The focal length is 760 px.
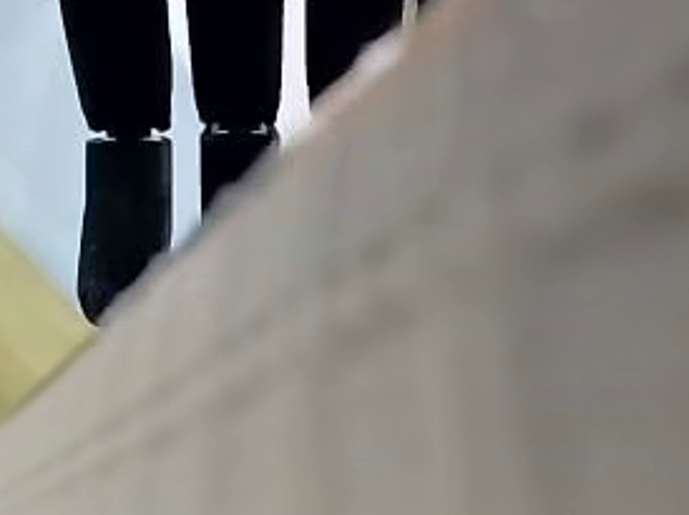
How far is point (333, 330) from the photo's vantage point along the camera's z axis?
46 mm

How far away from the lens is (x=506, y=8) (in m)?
0.054

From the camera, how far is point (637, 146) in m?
0.048

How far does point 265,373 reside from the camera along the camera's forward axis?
0.048 m

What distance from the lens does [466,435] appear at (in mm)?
40

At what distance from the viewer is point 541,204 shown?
0.043 meters

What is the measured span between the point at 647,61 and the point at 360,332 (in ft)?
0.082

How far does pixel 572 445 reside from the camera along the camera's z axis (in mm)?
50

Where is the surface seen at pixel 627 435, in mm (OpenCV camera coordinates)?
(17, 11, 48)

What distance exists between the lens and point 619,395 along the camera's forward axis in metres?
0.048

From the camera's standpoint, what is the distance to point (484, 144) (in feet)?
0.139

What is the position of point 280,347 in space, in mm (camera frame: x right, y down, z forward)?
(-4, 6, 48)

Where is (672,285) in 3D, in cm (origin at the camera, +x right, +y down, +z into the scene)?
(2.0, 0.2, 4.7)

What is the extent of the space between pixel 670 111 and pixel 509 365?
1.9 cm

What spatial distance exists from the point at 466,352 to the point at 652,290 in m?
0.015
